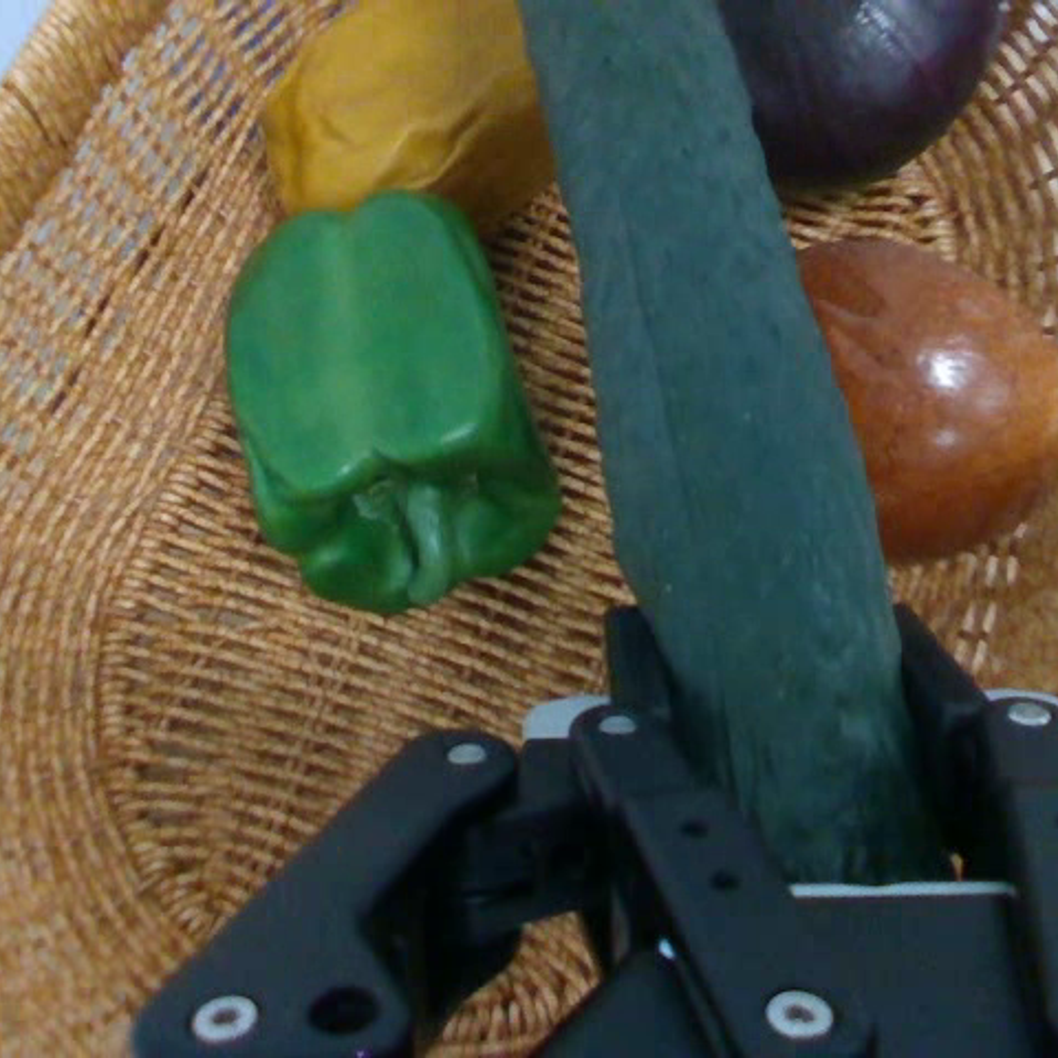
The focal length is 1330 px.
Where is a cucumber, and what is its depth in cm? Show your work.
Pixel: (715, 422)
Edges: (605, 464), (845, 415)
Apparent span = √((845 − 605)² + (464 − 415)²) = 245 px
Physical span ≈ 3.2 cm
Depth = focal length × physical span ÷ apparent span = 1330 × 3.2 ÷ 245 = 17.4 cm
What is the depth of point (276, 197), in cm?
35.3
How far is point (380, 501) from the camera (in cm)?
28.2
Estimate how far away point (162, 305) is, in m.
0.343
